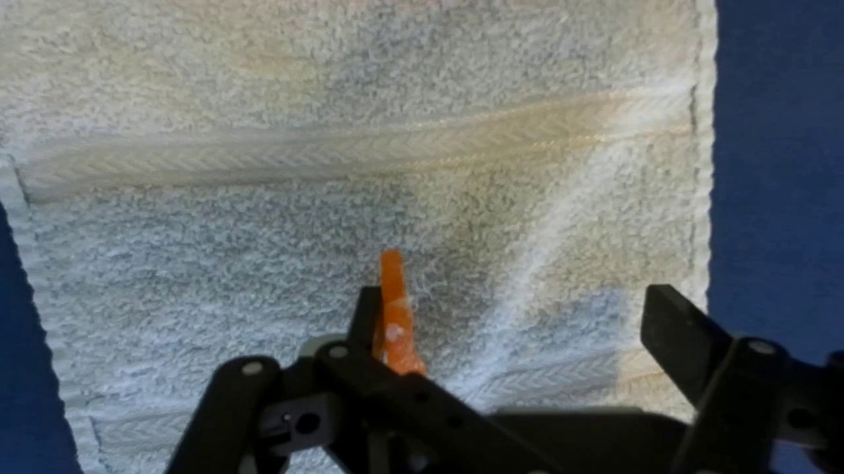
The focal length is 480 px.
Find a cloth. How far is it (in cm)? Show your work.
Position in the image: (479, 135)
Opposite edges: (15, 237), (707, 235)
Size in pixels = √((707 − 15)² + (237 − 235)²) = 692 px
True size ≈ 23.4 cm
Depth = focal length × true size ÷ size in pixels = 480 × 23.4 ÷ 692 = 16.2 cm
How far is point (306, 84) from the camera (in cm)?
15.1
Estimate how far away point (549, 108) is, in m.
0.157
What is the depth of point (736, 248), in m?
0.179
